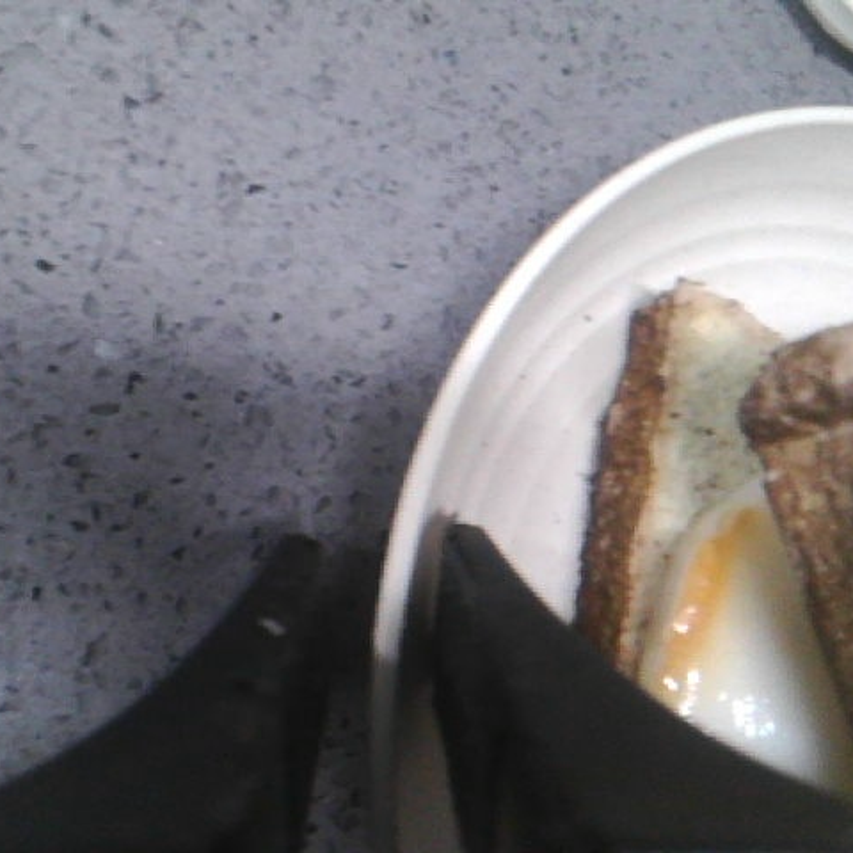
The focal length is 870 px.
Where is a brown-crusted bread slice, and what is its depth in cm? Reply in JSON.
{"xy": [672, 445], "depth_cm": 12.9}
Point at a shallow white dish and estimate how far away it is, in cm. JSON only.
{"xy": [804, 212], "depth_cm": 16.0}
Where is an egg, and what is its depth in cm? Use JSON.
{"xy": [733, 653], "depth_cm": 11.7}
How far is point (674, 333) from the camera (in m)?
0.14
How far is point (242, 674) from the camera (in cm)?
8.1
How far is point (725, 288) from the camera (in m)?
0.16
